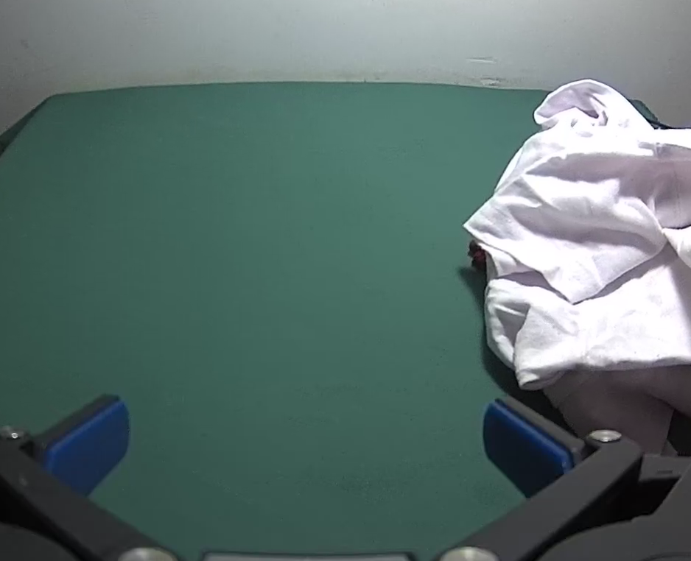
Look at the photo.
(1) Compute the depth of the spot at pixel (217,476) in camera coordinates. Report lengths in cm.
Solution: 27.5 centimeters
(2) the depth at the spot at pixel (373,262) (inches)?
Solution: 15.8 inches
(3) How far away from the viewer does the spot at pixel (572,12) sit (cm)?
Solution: 57.9 centimeters
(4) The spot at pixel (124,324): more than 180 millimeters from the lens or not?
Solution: yes
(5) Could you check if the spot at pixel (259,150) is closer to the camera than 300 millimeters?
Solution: no
